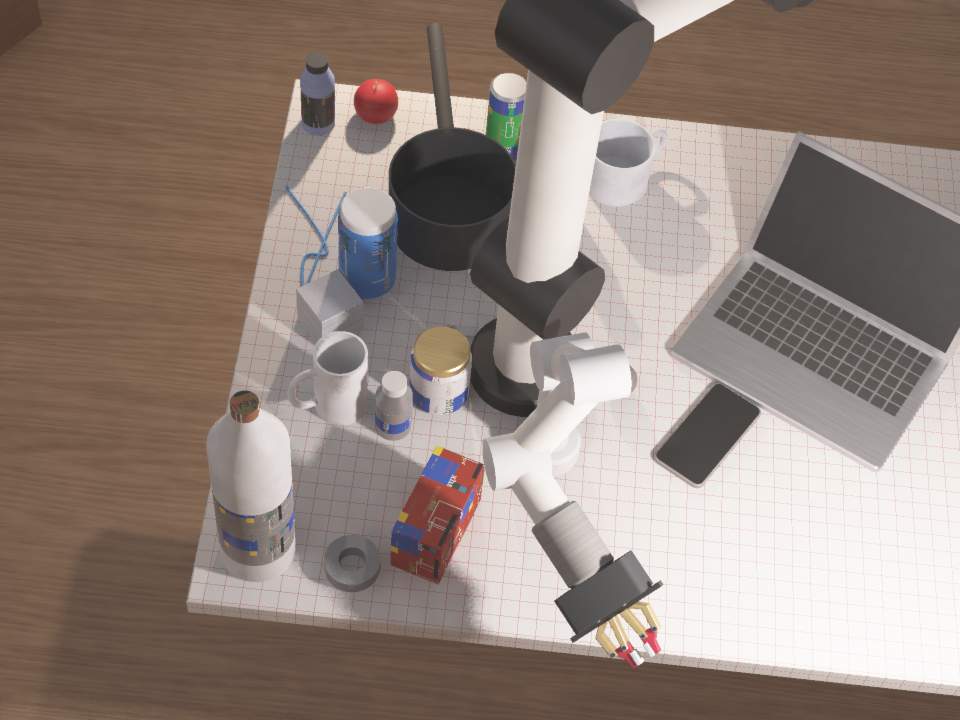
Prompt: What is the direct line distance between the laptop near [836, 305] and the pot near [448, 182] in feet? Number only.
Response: 1.8

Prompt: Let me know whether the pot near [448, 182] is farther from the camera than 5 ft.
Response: yes

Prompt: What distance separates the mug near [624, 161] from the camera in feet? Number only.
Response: 7.9

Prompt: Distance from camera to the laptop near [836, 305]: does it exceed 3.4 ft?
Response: yes

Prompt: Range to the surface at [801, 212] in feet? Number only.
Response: 7.4

